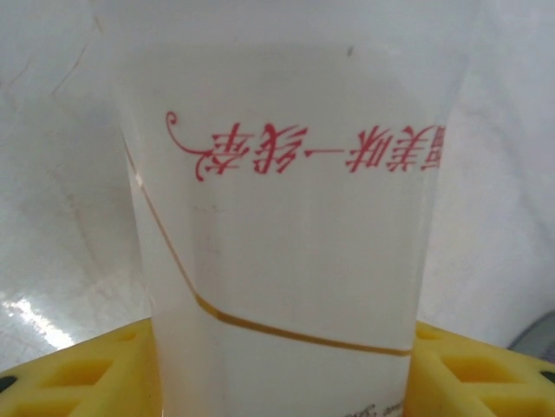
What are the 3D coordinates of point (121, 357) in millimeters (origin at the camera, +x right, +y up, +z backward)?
(-31, -30, -69)

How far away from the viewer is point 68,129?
10.7 centimetres

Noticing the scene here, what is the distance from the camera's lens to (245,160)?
5.9 centimetres

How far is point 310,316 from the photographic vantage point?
0.209 ft

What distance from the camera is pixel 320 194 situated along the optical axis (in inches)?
2.40

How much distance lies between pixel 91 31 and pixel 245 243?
0.09 m

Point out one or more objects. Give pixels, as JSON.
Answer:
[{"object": "clear bottle", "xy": [286, 243]}]

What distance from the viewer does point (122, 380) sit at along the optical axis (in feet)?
0.21

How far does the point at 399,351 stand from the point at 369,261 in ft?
0.07

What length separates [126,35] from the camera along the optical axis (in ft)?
0.34

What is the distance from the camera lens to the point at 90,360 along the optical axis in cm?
7.0

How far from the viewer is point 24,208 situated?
107mm

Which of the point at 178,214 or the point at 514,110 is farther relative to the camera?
the point at 514,110

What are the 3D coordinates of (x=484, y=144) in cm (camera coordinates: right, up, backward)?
(12.2, 3.8, -19.5)

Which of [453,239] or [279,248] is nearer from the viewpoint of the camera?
[279,248]

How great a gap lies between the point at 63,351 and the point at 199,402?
0.03m

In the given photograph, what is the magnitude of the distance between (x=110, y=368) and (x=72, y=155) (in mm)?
73

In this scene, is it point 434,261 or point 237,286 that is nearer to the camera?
point 237,286
